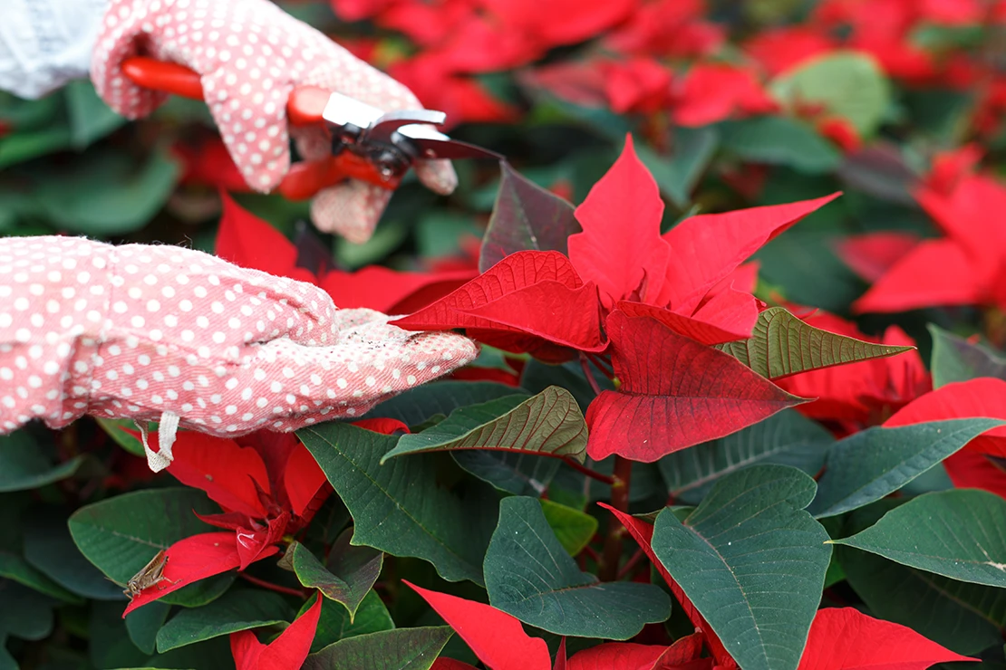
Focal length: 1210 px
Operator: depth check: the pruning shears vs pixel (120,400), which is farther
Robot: the pruning shears
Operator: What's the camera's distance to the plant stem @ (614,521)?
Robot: 20.9 inches
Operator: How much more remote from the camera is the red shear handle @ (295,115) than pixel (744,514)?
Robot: 3.4 inches
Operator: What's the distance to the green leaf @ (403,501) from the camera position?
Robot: 19.4 inches
